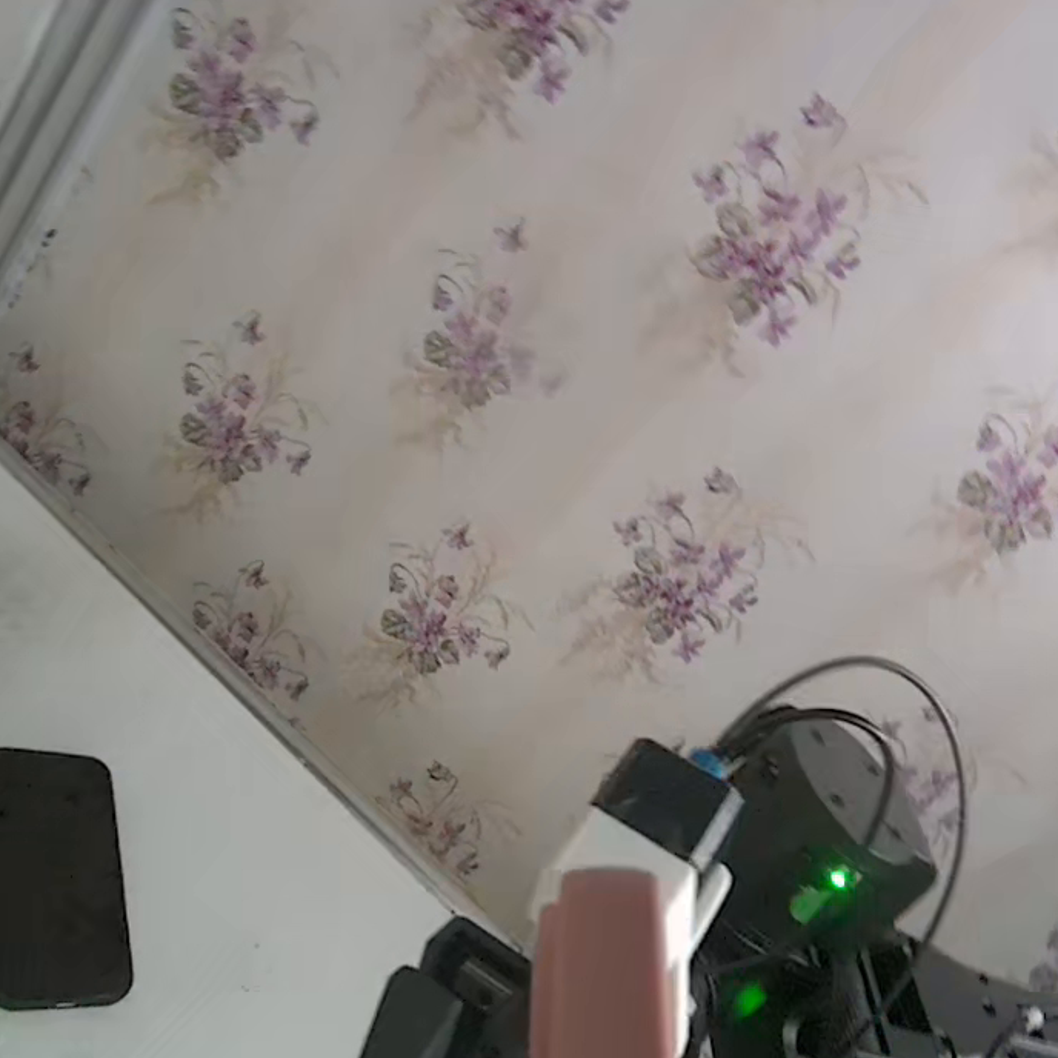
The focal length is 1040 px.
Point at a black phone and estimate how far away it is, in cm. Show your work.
Pixel: (45, 798)
Endpoints: (49, 752), (61, 1007)
Size in pixels = √((61 - 49)² + (1007 - 752)²) = 255 px
True size ≈ 14.8 cm
Depth = focal length × true size / size in pixels = 1040 × 14.8 / 255 = 60.4 cm
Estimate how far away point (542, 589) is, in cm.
81.6
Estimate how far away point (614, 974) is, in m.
0.084
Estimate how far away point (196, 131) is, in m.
0.740
